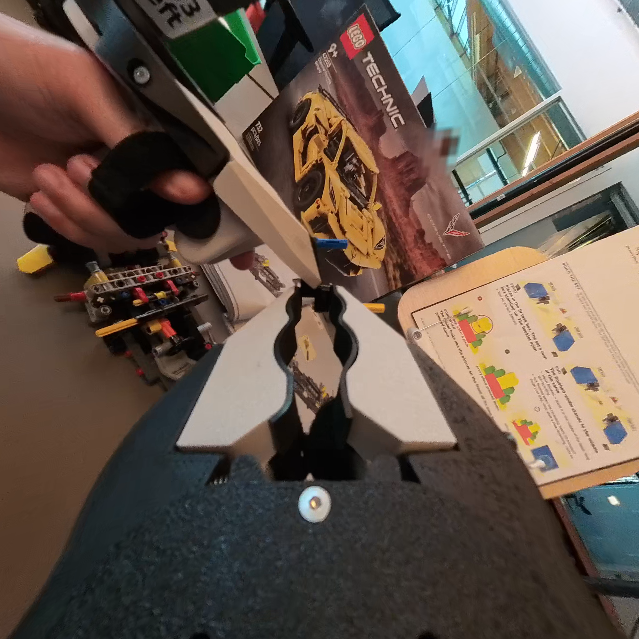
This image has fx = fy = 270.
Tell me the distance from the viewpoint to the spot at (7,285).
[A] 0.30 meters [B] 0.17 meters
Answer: B
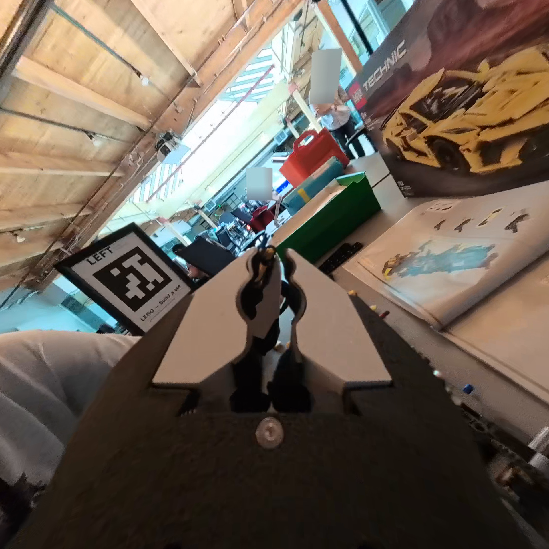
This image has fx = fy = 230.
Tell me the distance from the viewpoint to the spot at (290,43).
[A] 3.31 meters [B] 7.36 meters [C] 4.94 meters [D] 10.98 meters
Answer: C
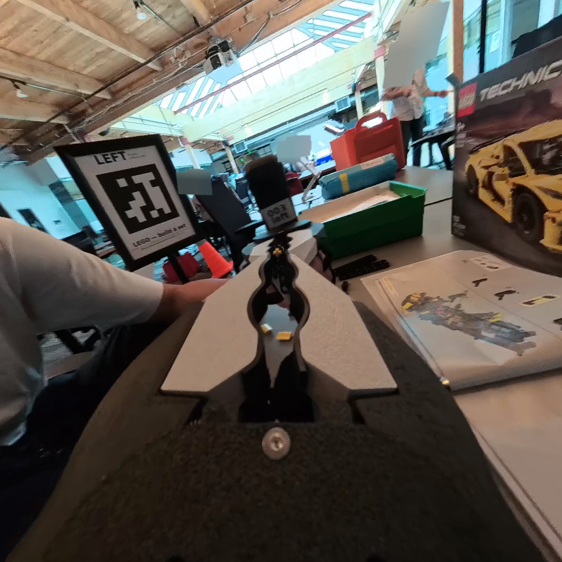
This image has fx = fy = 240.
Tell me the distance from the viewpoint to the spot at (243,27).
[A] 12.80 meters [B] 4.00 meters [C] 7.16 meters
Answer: B
